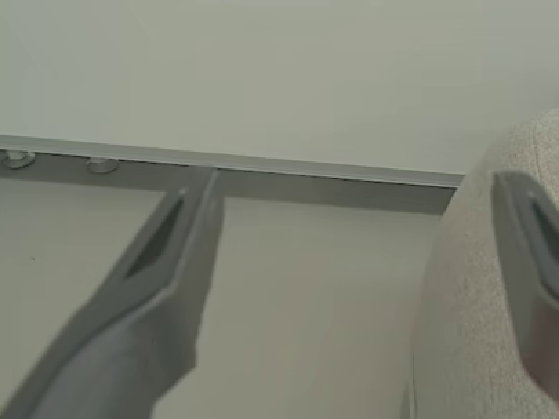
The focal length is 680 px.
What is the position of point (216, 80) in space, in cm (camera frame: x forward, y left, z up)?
(71.3, 6.6, 13.7)

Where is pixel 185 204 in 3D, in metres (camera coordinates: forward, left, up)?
(0.101, 0.014, 0.001)

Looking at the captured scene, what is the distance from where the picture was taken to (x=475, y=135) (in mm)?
726

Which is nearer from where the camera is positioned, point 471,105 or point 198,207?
point 198,207

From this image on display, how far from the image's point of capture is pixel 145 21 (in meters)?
0.675

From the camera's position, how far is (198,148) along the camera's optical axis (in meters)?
0.773

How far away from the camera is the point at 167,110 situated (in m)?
0.745

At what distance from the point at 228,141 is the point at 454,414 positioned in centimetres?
46.8

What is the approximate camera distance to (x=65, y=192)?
0.837 meters

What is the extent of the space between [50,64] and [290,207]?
317mm

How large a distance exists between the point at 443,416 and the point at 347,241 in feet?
1.348

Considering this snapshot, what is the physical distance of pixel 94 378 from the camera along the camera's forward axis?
76 millimetres

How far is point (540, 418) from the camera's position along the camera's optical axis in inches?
11.05

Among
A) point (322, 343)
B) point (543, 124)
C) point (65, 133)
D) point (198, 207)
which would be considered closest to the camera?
point (198, 207)

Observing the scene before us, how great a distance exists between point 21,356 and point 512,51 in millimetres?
558

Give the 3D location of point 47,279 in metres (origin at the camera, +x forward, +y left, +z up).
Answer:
(0.735, 0.240, -0.071)

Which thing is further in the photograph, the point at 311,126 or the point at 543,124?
the point at 311,126

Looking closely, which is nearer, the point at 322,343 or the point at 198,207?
the point at 198,207

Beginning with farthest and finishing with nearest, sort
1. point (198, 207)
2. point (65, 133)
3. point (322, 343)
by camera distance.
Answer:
point (65, 133)
point (322, 343)
point (198, 207)

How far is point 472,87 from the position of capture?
68.8 centimetres

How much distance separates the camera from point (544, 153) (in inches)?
15.11

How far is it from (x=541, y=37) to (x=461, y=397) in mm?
432

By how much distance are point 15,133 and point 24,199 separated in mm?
86
